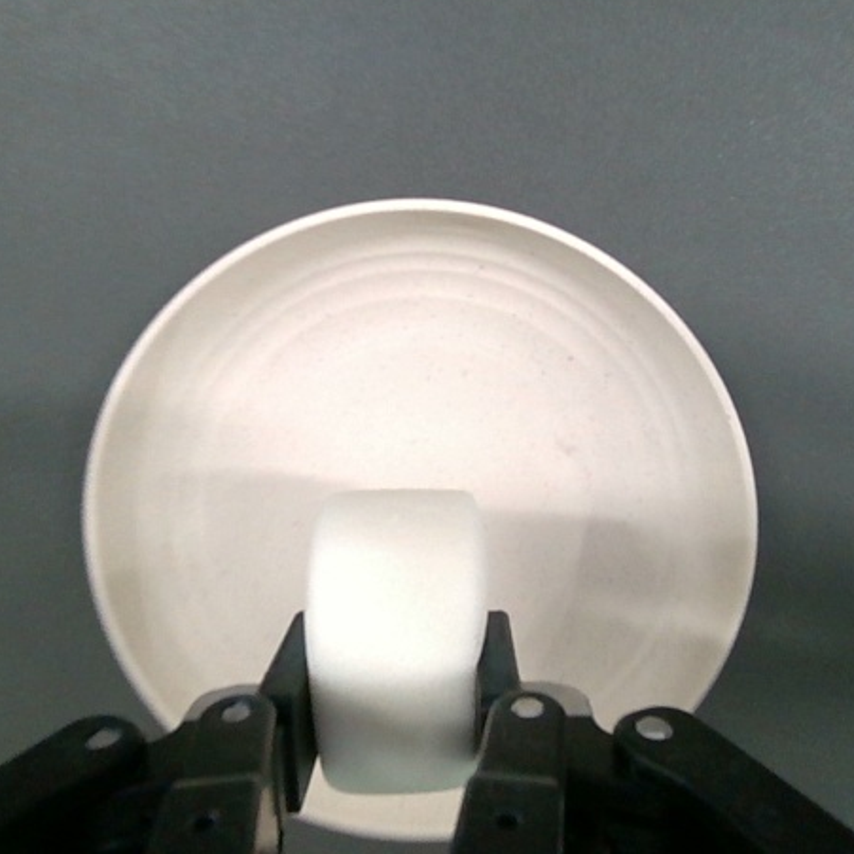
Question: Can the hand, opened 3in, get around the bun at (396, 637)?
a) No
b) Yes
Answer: b)

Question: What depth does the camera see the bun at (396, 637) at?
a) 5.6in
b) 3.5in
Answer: a)

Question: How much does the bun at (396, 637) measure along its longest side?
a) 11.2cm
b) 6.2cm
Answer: b)

